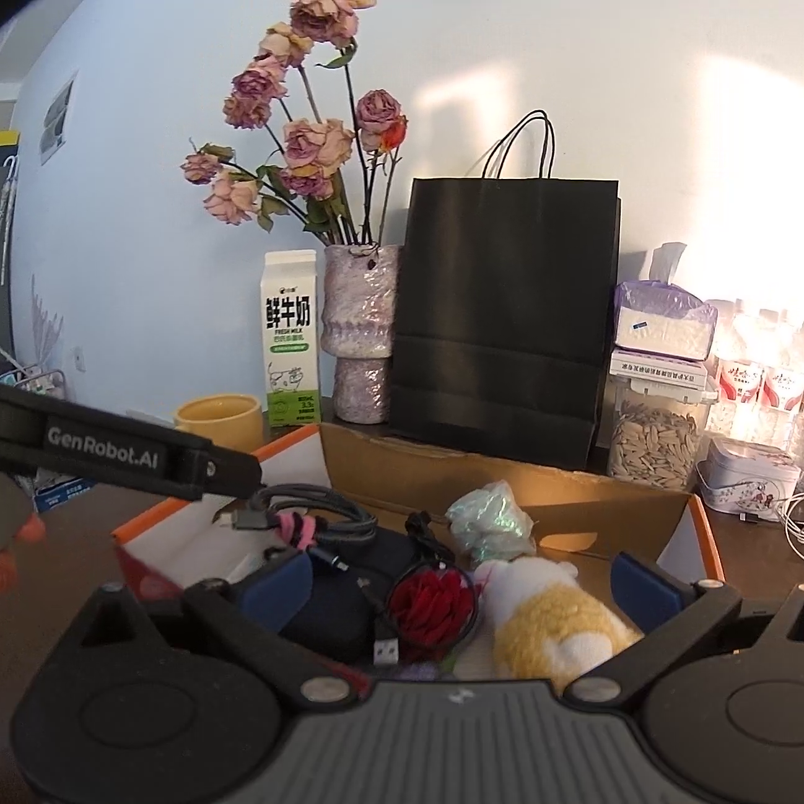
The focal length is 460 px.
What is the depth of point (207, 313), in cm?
83.6
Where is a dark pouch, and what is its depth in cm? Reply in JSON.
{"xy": [338, 600], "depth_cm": 23.0}
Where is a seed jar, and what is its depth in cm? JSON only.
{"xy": [654, 433], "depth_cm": 46.3}
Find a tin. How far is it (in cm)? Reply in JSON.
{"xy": [747, 482], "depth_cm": 42.2}
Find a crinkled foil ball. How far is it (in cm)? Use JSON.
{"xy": [493, 519], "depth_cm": 31.2}
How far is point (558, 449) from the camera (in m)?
0.516
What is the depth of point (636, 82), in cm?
43.0
